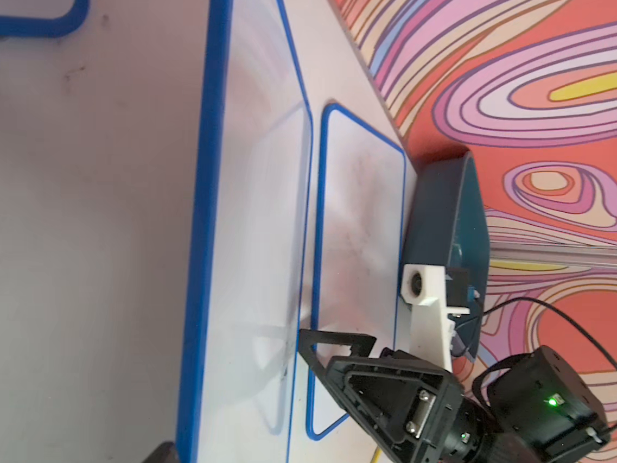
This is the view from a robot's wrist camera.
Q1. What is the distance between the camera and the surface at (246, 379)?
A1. 25.9 centimetres

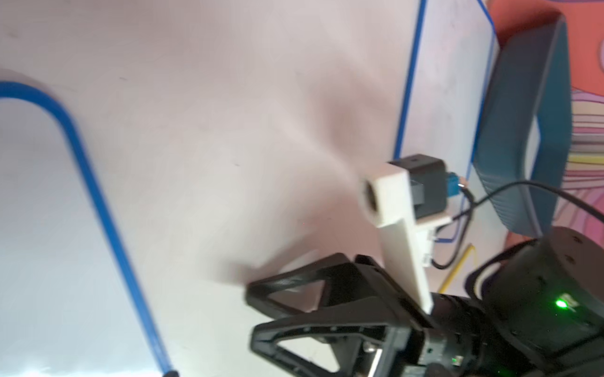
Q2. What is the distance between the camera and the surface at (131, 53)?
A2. 15.5 centimetres

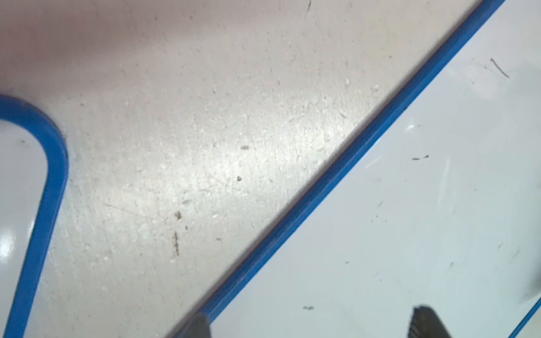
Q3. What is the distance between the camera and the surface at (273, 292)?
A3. 20.3 centimetres

